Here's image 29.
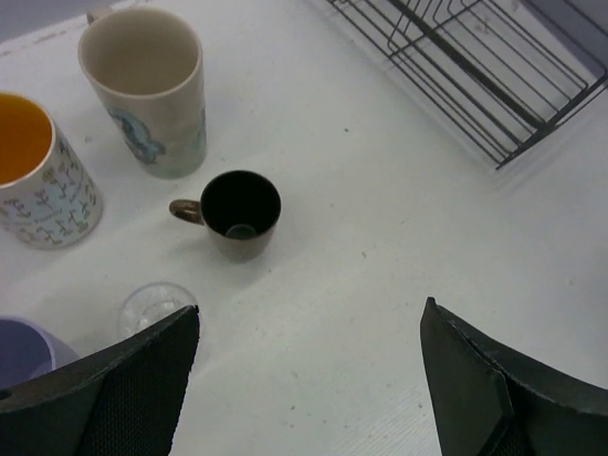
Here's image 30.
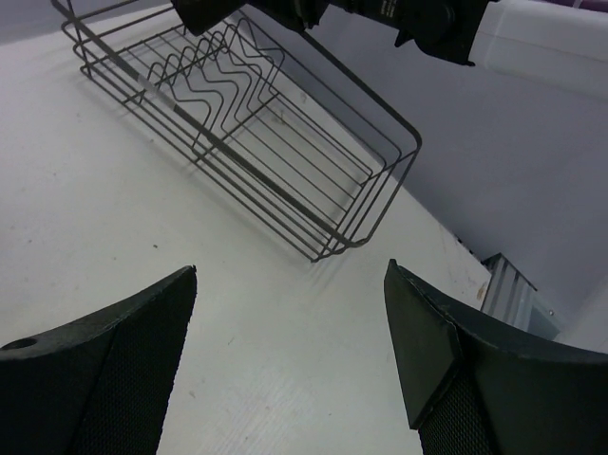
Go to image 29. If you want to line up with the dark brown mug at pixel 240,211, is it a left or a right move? left
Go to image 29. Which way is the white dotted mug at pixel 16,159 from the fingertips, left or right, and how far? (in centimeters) left 25.7 cm
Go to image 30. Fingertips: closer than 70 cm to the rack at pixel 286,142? yes
